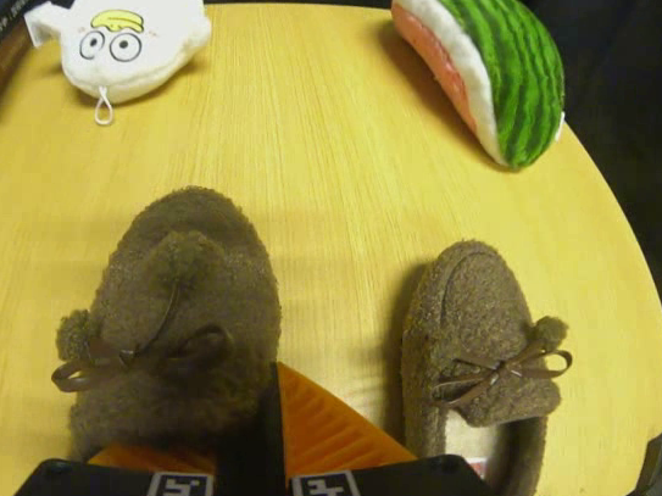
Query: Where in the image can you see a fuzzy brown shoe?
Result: <179, 315>
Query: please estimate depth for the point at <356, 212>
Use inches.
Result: 12.2 in
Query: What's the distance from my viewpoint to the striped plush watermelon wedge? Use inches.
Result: 11.4 in
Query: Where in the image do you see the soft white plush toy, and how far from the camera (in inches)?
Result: <131, 34>, 10.9 in
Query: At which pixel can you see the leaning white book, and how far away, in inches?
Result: not visible
